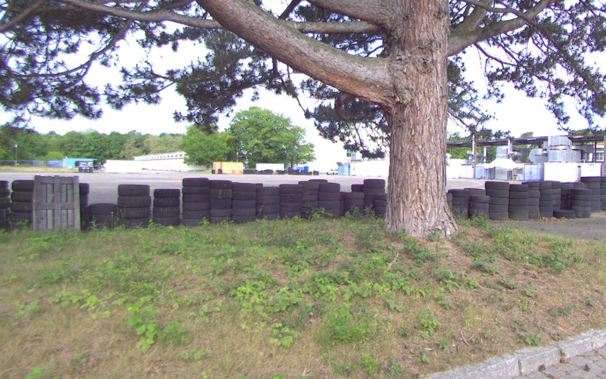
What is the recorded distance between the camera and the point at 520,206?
532 inches

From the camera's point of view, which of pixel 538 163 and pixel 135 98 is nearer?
pixel 135 98

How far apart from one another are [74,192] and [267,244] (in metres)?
4.99

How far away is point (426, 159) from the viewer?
6561mm

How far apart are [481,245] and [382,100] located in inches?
98.8

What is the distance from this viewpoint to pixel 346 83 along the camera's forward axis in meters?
6.60

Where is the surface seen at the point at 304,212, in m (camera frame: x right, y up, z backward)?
(0.07, -0.60, -12.56)

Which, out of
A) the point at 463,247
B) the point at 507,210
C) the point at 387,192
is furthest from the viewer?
the point at 507,210

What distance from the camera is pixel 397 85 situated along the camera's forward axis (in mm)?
6494

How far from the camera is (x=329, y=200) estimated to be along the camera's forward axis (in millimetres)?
12806

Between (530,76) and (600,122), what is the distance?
4074 mm

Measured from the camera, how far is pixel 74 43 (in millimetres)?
9518

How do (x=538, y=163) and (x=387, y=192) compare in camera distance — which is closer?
(x=387, y=192)

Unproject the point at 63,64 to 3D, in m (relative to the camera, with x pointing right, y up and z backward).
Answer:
(-4.16, 2.10, -8.16)

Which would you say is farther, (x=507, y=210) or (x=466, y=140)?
(x=507, y=210)

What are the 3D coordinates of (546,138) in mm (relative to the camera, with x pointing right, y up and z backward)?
(37876, 7598, -66513)

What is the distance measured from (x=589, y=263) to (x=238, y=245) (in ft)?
16.1

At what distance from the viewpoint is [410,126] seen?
652 cm

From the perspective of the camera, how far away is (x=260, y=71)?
10362 millimetres

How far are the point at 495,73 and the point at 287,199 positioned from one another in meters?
8.21

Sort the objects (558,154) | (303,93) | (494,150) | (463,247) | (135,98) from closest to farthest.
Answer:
(463,247), (135,98), (303,93), (558,154), (494,150)

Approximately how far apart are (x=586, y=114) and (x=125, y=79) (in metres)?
10.1

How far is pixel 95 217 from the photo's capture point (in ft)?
33.6
